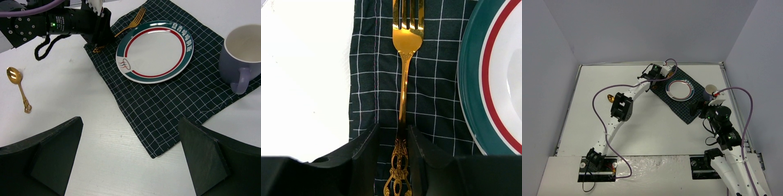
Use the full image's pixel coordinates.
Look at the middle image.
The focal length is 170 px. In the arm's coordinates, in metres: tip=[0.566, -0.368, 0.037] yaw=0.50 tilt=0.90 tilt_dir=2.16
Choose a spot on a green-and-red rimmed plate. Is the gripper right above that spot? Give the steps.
Green-and-red rimmed plate: pixel (472, 79)
Going straight down, the gripper lands at: (393, 128)
Error right in the picture ~ 0.060 m
Error up in the picture ~ 0.037 m
Picture right, in the arm's axes = (cos(yaw), sin(yaw)) = (cos(0.50), sin(0.50)) = (0.878, 0.479)
Picture up, in the arm's axes = (-sin(yaw), cos(yaw)) = (-0.479, 0.878)
Move = error right * picture right + error up * picture up = 0.060 * (0.878, 0.479) + 0.037 * (-0.479, 0.878) = (0.035, 0.061) m
New position = tip + move = (0.566, -0.368) + (0.035, 0.061) = (0.601, -0.307) m
Length of the move = sqrt(0.035**2 + 0.061**2) = 0.070 m
Lined up (within 0.02 m)? 0.070 >= 0.02, so no
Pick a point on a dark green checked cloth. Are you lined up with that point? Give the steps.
Dark green checked cloth: pixel (375, 79)
Going straight down, the gripper lands at: (393, 128)
Error right in the picture ~ -0.013 m
Error up in the picture ~ 0.040 m
Picture right, in the arm's axes = (cos(yaw), sin(yaw)) = (cos(0.50), sin(0.50)) = (0.878, 0.479)
Picture up, in the arm's axes = (-sin(yaw), cos(yaw)) = (-0.479, 0.878)
Move = error right * picture right + error up * picture up = -0.013 * (0.878, 0.479) + 0.040 * (-0.479, 0.878) = (-0.031, 0.029) m
New position = tip + move = (0.566, -0.368) + (-0.031, 0.029) = (0.535, -0.339) m
Length of the move = sqrt((-0.031)**2 + 0.029**2) = 0.042 m
Lined up (within 0.02 m)? 0.042 >= 0.02, so no
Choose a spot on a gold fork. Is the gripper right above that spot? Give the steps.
Gold fork: pixel (406, 40)
Going straight down, the gripper lands at: (393, 128)
Error right in the picture ~ 0.012 m
Error up in the picture ~ 0.071 m
Picture right, in the arm's axes = (cos(yaw), sin(yaw)) = (cos(0.50), sin(0.50)) = (0.878, 0.479)
Picture up, in the arm's axes = (-sin(yaw), cos(yaw)) = (-0.479, 0.878)
Move = error right * picture right + error up * picture up = 0.012 * (0.878, 0.479) + 0.071 * (-0.479, 0.878) = (-0.023, 0.068) m
New position = tip + move = (0.566, -0.368) + (-0.023, 0.068) = (0.543, -0.300) m
Length of the move = sqrt((-0.023)**2 + 0.068**2) = 0.072 m
Lined up (within 0.02 m)? 0.072 >= 0.02, so no
